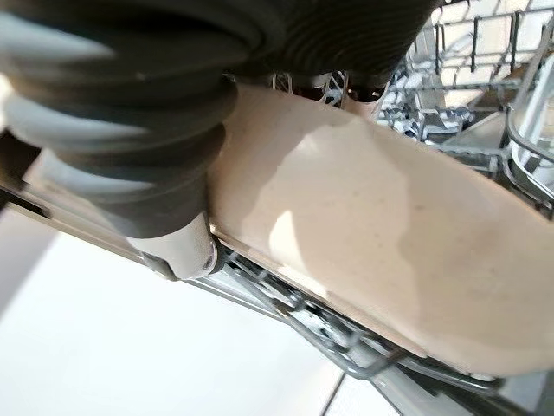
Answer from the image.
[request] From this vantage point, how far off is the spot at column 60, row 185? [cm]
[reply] Approx. 6.2 cm
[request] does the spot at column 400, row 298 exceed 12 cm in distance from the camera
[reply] Nope
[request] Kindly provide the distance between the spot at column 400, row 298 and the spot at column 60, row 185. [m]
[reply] Approx. 0.091 m
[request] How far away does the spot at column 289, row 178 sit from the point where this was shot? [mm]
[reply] Approx. 85 mm
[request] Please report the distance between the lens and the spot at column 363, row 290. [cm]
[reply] Approx. 8.1 cm
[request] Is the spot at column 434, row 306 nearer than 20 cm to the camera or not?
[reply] Yep
